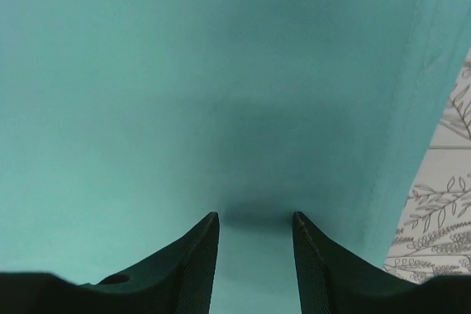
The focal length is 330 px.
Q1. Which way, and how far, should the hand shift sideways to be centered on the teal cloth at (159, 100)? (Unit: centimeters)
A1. left: 4.0

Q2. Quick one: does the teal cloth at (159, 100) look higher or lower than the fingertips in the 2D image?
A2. higher

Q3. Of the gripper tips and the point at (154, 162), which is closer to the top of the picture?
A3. the point at (154, 162)

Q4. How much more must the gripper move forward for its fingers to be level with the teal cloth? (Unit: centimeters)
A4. 3.1

